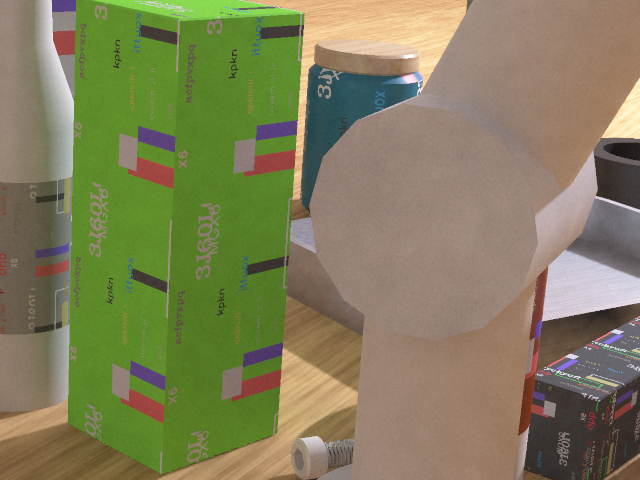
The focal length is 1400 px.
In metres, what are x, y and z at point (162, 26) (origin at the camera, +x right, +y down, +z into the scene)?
(-0.065, -0.088, 0.576)

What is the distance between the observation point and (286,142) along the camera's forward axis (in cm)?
63.1

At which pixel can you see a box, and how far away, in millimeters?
(181,223), 596 millimeters

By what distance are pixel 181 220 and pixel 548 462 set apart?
0.206 meters

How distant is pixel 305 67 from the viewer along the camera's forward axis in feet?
5.674

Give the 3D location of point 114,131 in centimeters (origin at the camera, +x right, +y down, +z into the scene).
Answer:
(-9.0, -4.7, 60.9)

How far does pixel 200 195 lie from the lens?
0.600 m

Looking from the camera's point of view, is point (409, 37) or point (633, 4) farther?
point (409, 37)

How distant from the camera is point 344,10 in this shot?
231.4 centimetres

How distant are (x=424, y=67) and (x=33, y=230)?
46.79 inches

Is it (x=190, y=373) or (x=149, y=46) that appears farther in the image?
(x=190, y=373)

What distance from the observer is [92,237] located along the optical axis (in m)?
0.632

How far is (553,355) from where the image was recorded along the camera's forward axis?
0.768m

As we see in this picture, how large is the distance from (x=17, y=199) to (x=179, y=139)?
0.109m

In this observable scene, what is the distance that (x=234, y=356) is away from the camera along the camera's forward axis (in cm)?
64.0

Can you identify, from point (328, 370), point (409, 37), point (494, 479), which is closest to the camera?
point (494, 479)

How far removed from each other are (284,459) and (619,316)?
9.48 inches

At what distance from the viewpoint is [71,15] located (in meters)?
0.731
